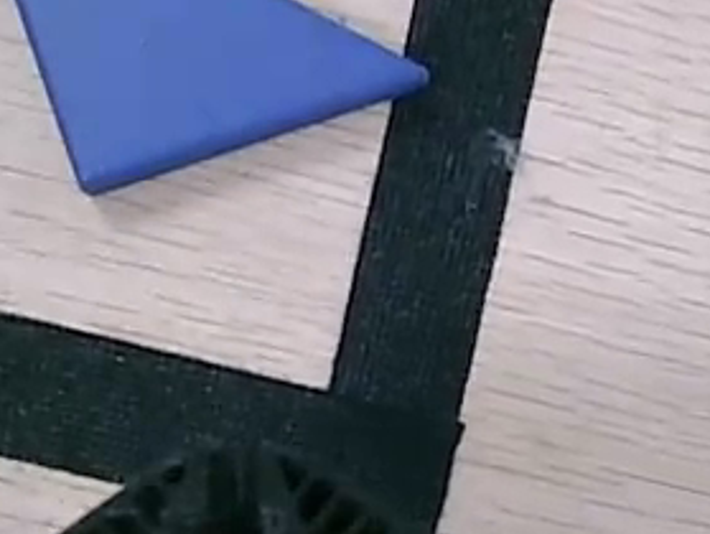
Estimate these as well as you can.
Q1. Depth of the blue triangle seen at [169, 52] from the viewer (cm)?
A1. It's 14.8cm away.

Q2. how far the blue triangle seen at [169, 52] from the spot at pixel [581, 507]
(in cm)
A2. They're about 8.3cm apart.

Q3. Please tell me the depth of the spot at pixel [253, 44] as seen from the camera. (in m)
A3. Around 0.149m.

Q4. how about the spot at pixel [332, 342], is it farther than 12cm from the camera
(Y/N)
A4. Y

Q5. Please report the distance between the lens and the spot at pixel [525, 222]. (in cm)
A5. The camera is 16.1cm from the spot at pixel [525, 222].

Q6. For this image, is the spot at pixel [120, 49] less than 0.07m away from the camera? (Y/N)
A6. N

